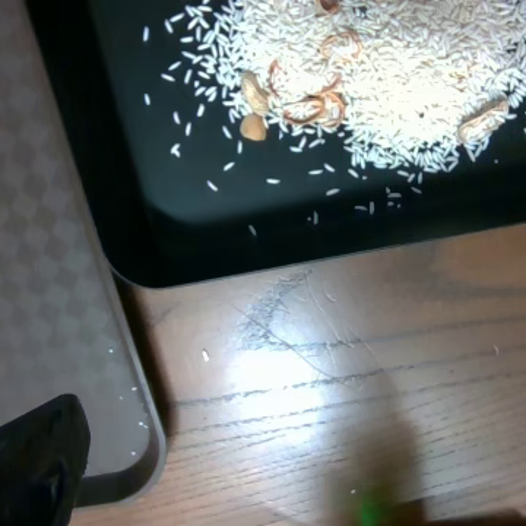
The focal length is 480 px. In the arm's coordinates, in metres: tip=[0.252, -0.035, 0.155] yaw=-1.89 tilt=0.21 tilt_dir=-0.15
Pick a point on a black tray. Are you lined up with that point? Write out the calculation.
Black tray: pixel (177, 240)
Going straight down, the gripper lands at: (322, 270)
Offset right in the image ~ -0.081 m
Offset up in the image ~ 0.008 m
Image right, in the arm's axes = (cos(yaw), sin(yaw)) = (cos(-1.89), sin(-1.89)) = (-0.314, -0.949)
Image up, in the arm's axes = (-sin(yaw), cos(yaw)) = (0.949, -0.314)
Move = offset right * image right + offset up * image up = -0.081 * (-0.314, -0.949) + 0.008 * (0.949, -0.314) = (0.033, 0.074) m
Target = tip + move = (0.252, -0.035) + (0.033, 0.074) = (0.285, 0.039) m
Distance to move = sqrt(0.033**2 + 0.074**2) = 0.081 m
Lined up (within 0.02 m)? 0.081 >= 0.02, so no
